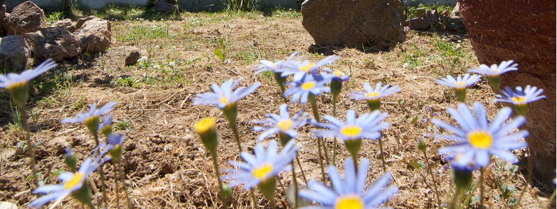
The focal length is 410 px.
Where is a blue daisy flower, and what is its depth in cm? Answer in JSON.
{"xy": [481, 135], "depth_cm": 15.7}
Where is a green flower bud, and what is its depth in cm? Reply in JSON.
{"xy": [208, 132], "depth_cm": 18.8}
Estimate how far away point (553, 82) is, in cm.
27.7
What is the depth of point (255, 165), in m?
0.168
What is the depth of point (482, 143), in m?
0.154
